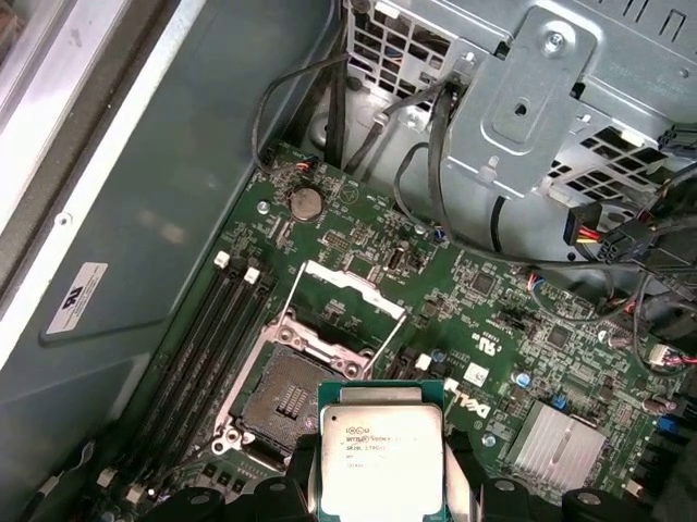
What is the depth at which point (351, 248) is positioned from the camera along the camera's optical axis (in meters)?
0.275

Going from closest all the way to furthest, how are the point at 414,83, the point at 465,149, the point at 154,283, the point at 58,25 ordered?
the point at 465,149
the point at 154,283
the point at 414,83
the point at 58,25

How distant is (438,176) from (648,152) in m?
0.103

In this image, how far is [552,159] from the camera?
195mm

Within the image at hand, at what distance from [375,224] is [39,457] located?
216 mm

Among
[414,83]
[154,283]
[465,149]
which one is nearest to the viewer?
[465,149]

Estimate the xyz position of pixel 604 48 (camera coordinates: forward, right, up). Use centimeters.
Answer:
(19.6, 11.9, 10.1)

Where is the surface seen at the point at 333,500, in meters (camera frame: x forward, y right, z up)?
(0.149, -0.005, -0.082)

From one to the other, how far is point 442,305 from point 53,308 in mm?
205

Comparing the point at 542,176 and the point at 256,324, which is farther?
the point at 256,324

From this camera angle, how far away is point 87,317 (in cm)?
17.8

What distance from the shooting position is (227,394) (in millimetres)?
271

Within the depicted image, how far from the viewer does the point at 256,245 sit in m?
0.275

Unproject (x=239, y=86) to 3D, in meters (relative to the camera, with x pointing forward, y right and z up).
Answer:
(0.201, -0.050, 0.085)

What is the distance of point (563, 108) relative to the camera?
195 millimetres

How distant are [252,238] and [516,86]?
0.171 metres

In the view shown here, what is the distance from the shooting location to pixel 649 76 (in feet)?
0.642

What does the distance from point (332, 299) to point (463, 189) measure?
0.371ft

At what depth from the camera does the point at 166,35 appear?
126mm

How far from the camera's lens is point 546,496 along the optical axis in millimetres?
270

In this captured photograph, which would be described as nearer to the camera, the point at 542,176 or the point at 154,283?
the point at 542,176

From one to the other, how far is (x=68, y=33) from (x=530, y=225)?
0.346 metres

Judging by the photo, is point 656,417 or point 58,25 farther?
point 58,25
